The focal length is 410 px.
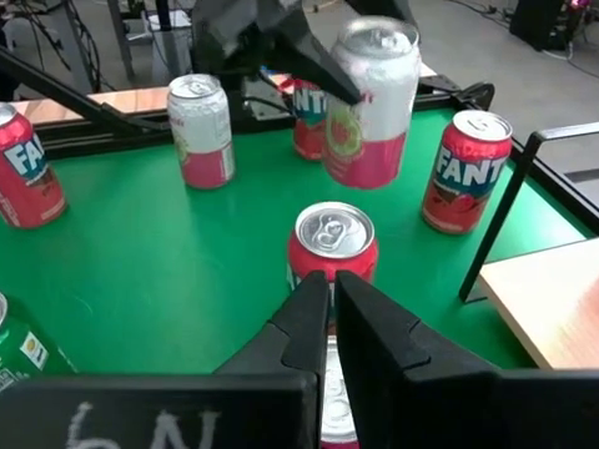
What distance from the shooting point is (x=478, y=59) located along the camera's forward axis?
280.0cm

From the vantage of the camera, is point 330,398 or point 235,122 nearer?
point 330,398

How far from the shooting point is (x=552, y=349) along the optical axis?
0.987 feet

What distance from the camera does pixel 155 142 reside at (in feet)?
1.841

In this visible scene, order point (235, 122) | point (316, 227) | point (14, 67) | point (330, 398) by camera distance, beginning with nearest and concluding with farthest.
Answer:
point (330, 398) → point (316, 227) → point (14, 67) → point (235, 122)

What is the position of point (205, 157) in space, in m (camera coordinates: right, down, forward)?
(-0.106, -0.075, 0.459)

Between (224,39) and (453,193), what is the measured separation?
0.282 metres

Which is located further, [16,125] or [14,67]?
[14,67]

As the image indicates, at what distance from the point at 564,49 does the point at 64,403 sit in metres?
3.694

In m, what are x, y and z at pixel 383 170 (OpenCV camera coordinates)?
(0.066, -0.043, 0.319)

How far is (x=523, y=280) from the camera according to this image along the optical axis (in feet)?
1.141

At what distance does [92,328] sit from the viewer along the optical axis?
13.99 inches

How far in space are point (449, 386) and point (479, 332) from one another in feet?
1.169

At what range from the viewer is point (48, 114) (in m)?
0.612

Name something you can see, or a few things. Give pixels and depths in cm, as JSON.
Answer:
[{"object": "red can", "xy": [332, 247], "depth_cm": 26.5}]

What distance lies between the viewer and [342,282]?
95 millimetres

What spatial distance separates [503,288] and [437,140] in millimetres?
300

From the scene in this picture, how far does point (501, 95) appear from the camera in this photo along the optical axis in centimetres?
241.6
